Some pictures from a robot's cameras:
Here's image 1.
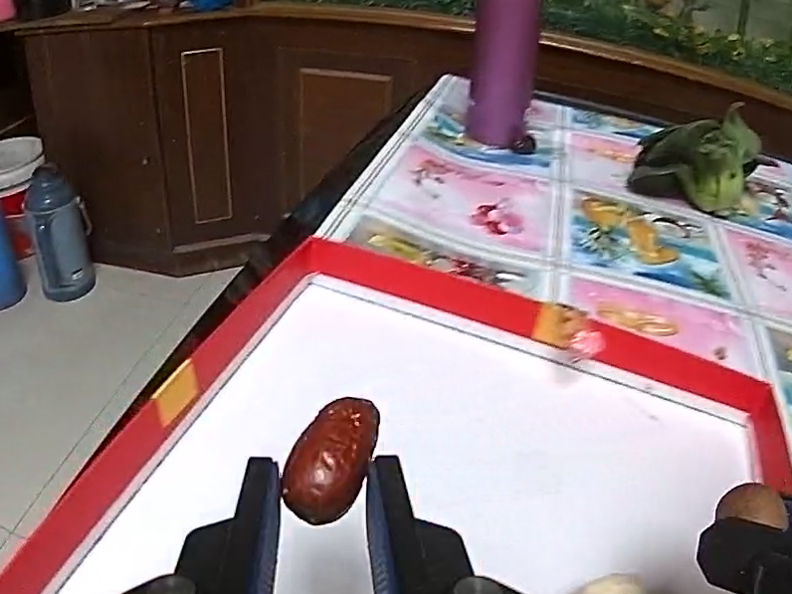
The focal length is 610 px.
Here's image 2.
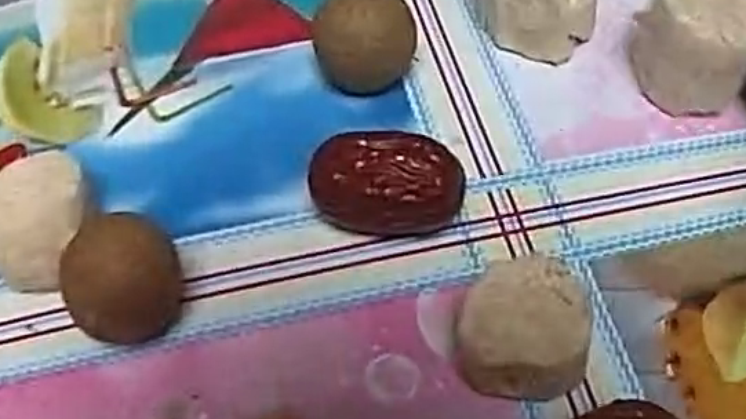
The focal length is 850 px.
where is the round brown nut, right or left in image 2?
left

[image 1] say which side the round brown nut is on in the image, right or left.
right

